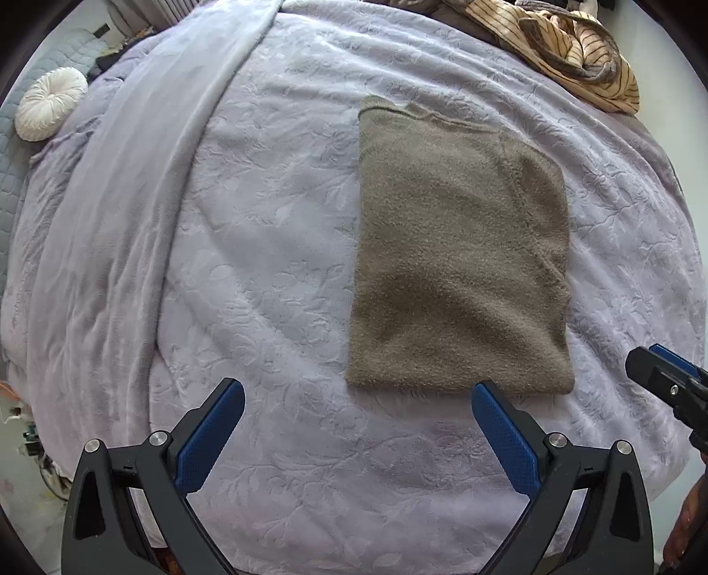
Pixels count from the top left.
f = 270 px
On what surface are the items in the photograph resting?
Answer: The main items are resting on a bed.
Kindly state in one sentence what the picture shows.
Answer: The picture shows a folded brown textile lying on a bed covered with a pale lavender spread, with black and blue gripper fingers in the foreground.
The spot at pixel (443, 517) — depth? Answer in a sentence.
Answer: From the lens, the spot at pixel (443, 517) is about 172 mm away.
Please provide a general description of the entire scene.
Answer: A brown, folded piece of fabric, apparently a garment, lies flat on a pale lavender bedspread with an embossed leafy pattern. A bundle of striped tan and brown cloth rests at the upper right, and a round, pleated white cushion is visible at the upper left. Black gripper fingers with blue pads extend into the view from the lower part of the image.
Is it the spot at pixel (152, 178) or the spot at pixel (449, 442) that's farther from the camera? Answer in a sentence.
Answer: Depth comparison of the spot at pixel (152, 178) and the spot at pixel (449, 442): the farther is the spot at pixel (152, 178).
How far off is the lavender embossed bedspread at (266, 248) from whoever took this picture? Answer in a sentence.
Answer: Seen from the camera, the lavender embossed bedspread at (266, 248) lies at a depth of 250 mm.
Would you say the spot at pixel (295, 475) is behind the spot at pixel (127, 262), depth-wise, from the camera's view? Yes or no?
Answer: no
